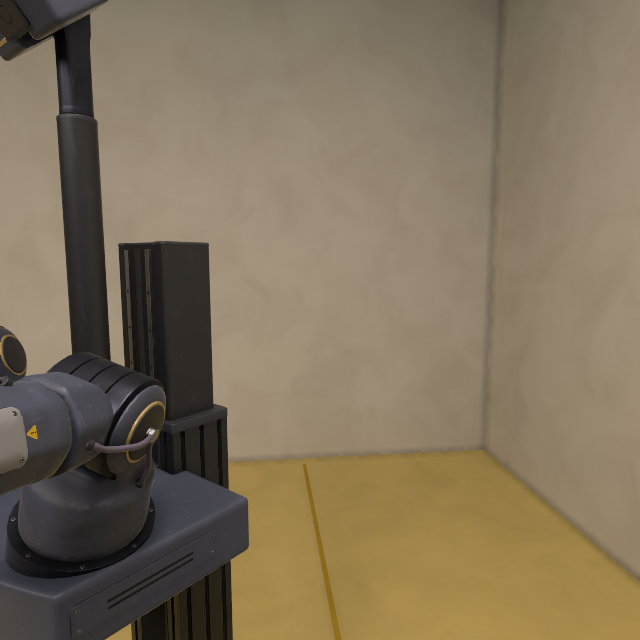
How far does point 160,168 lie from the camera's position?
270.1 centimetres

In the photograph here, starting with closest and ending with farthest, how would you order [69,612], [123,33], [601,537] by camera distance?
[69,612] → [601,537] → [123,33]

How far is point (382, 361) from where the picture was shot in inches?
117.44

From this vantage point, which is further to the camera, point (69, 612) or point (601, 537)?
point (601, 537)

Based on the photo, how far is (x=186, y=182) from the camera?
8.943ft

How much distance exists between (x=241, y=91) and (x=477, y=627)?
108.96 inches

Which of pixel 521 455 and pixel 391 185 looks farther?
pixel 391 185

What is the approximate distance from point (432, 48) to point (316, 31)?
0.691m

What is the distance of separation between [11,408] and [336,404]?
2684mm

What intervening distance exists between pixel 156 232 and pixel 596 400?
2.408m

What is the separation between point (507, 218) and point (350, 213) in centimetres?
92.2

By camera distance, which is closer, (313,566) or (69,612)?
(69,612)

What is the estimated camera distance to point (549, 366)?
2.393 meters

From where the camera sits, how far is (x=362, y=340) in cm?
295.2

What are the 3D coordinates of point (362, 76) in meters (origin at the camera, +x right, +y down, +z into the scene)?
(0.248, -1.423, 2.768)

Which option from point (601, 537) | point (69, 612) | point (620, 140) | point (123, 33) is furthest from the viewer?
point (123, 33)

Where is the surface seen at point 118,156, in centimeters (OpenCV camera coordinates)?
(-113.5, -92.1, 266.8)

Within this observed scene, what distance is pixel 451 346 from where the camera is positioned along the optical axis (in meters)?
3.023

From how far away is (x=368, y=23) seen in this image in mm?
2738

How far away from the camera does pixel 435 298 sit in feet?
9.759

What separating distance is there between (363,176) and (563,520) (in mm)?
2109

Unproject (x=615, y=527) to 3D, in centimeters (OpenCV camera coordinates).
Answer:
(121.9, 85.6, 195.4)

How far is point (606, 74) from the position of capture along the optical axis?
6.449ft
